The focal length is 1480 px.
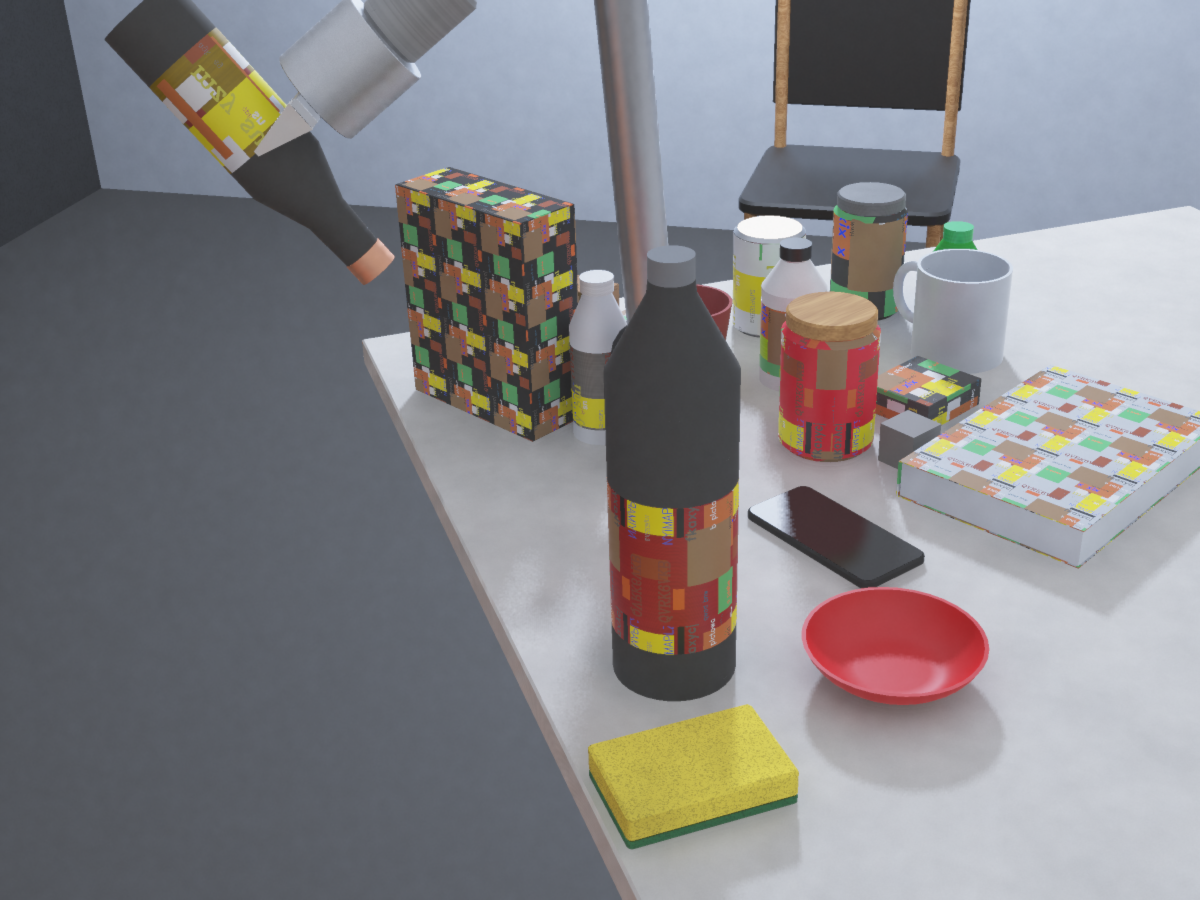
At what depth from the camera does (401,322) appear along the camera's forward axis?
373.7 centimetres

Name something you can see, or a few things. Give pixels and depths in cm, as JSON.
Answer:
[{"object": "box", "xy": [926, 390], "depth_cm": 136.0}, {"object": "block", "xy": [905, 436], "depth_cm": 127.0}]

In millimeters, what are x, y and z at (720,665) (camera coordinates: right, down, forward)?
(83, 149, 1018)

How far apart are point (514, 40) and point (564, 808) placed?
102.87 inches

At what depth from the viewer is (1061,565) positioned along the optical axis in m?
1.15

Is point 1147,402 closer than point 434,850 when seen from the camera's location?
Yes

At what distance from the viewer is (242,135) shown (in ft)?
3.19

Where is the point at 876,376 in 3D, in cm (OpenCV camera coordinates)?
(24.1, -6.4, 128.6)

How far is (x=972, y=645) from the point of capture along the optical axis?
103.1cm

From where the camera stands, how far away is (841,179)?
10.479 ft

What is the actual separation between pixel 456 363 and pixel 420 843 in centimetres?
96.9

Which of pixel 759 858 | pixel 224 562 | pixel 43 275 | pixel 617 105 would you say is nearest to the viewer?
pixel 759 858

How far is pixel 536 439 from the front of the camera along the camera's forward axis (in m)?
1.36

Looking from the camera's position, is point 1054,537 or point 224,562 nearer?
point 1054,537

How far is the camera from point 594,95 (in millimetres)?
4168

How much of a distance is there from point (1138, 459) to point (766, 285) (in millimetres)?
376

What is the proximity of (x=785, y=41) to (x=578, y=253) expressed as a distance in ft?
3.36

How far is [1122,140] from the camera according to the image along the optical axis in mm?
3844
